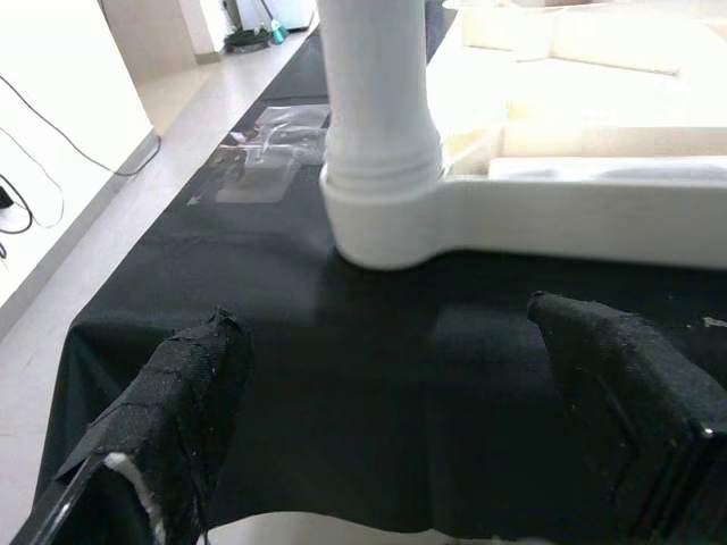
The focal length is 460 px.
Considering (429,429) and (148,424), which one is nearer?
(148,424)

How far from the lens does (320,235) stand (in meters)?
0.251

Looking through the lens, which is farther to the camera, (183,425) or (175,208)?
(175,208)

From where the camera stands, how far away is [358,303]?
0.205 m

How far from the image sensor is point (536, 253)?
21.8 centimetres

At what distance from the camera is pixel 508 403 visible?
0.595 feet

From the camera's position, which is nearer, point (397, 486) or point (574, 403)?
point (574, 403)

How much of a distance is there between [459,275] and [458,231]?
0.023m

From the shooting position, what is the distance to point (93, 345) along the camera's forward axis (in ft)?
0.691

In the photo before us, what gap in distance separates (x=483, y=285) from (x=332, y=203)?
80 mm

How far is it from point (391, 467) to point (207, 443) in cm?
15.8

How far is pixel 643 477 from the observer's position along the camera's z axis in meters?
0.067

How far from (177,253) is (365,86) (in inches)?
5.41

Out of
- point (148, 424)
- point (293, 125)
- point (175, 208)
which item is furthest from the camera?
point (293, 125)

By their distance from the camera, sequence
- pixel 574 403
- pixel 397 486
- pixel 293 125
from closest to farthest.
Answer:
pixel 574 403, pixel 397 486, pixel 293 125

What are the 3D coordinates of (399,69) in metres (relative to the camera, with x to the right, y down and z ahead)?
(0.011, -0.081, 0.177)

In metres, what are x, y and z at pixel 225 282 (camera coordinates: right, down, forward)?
(-0.070, 0.002, 0.226)

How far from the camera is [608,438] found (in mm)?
75

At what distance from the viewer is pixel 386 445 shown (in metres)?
0.209

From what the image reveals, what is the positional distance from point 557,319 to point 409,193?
12.1 cm

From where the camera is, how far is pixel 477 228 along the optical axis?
0.218 metres

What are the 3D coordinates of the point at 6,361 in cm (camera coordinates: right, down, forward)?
(-85.2, 19.2, 107.7)
